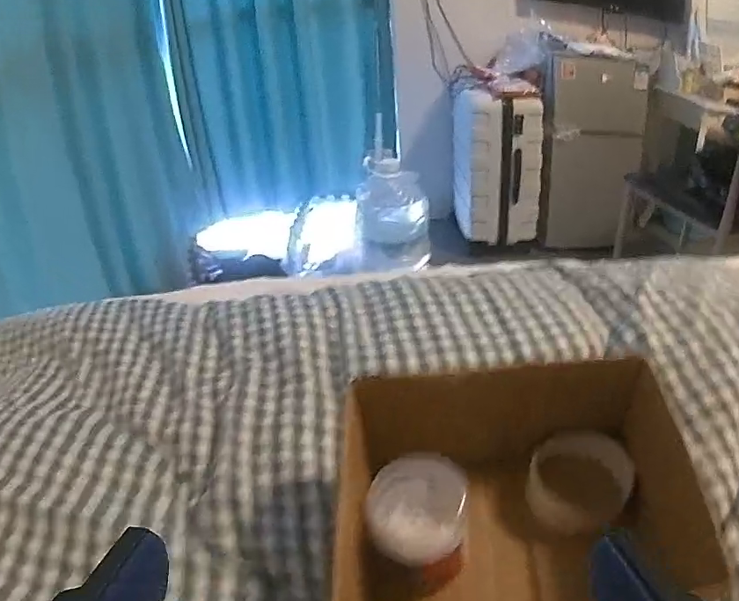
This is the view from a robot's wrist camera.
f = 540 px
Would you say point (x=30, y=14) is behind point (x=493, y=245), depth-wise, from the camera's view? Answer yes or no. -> No.
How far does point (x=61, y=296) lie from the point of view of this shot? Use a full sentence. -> The distance between the lens and point (x=61, y=296) is 1.20 meters.
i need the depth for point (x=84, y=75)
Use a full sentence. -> The camera is separated from point (x=84, y=75) by 1.33 meters.
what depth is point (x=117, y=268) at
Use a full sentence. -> Measured from the camera, point (x=117, y=268) is 1.53 meters away.
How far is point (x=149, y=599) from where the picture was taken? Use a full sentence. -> Relative to the camera, point (x=149, y=599) sits at a depth of 0.09 meters.
